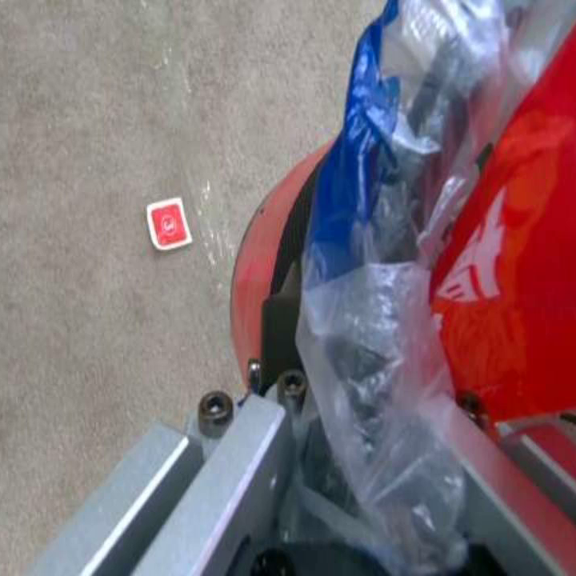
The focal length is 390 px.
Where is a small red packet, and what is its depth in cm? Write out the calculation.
Location: (170, 226)
Endpoints: (148, 230), (186, 220)
Apparent size = √((186 - 148)² + (230 - 220)²) = 39 px
Physical size ≈ 5.0 cm
Depth = focal length × physical size / apparent size = 390 × 5.0 / 39 = 50.0 cm
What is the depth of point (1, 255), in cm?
42.2
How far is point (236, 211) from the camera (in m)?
0.56
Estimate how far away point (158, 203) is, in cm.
50.1
